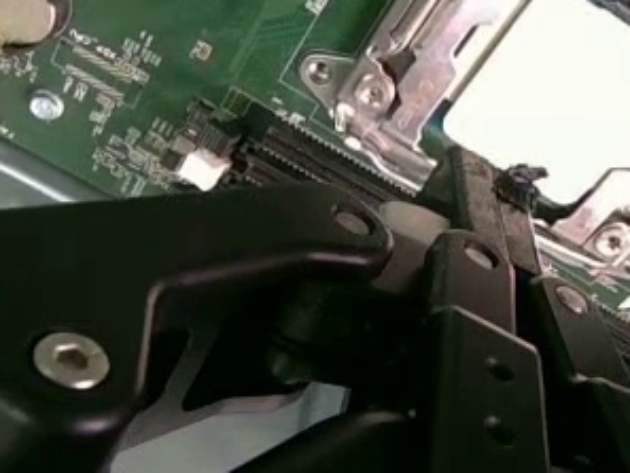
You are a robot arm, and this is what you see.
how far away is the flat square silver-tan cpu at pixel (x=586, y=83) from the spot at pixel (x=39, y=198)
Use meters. The direct distance between the spot at pixel (x=39, y=198) and the flat square silver-tan cpu at pixel (x=586, y=83) works out to 0.14 m.
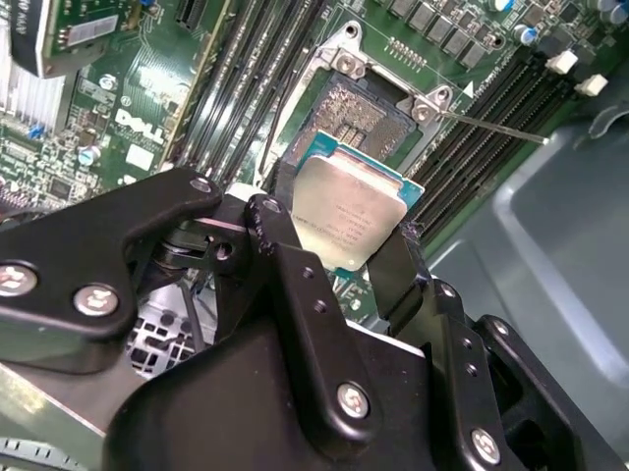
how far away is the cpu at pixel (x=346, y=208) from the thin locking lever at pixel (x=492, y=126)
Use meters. The direct distance between the thin locking lever at pixel (x=492, y=126) and the cpu at pixel (x=346, y=208) works out to 0.07 m.
